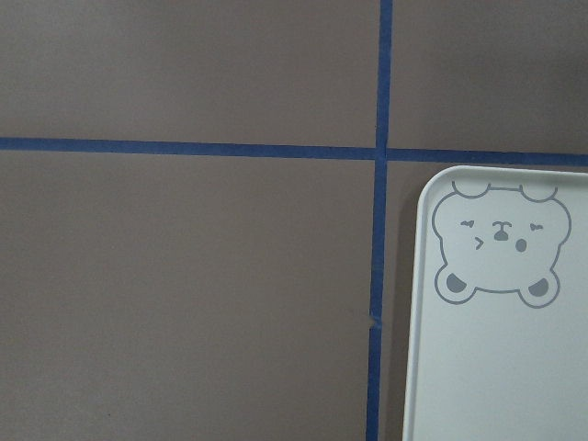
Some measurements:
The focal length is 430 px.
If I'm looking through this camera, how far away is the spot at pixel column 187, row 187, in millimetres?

Approx. 344 mm

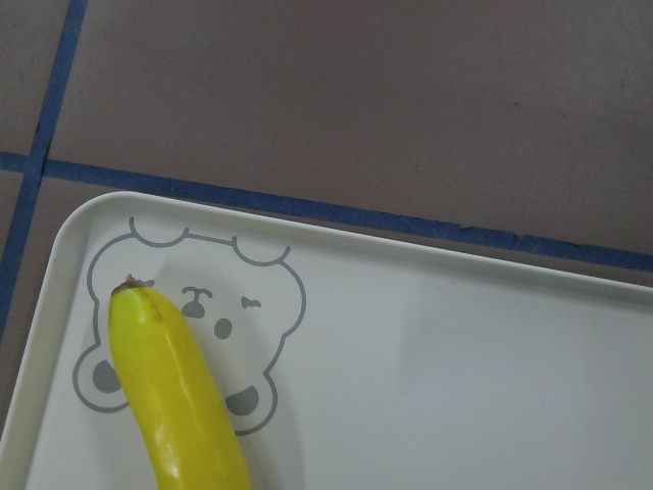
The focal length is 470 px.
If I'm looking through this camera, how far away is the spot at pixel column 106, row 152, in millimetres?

Approx. 257 mm

